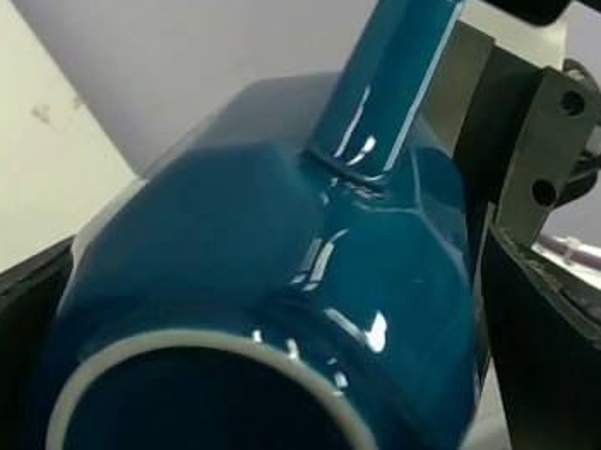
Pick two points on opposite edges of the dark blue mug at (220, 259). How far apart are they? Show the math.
True size ≈ 7.0 cm
Edge pixels: (76, 259), (468, 259)
Size in pixels = 468 - 76 = 392 px
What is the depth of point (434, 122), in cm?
19.8
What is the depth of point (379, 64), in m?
0.123
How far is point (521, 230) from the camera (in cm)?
18.7
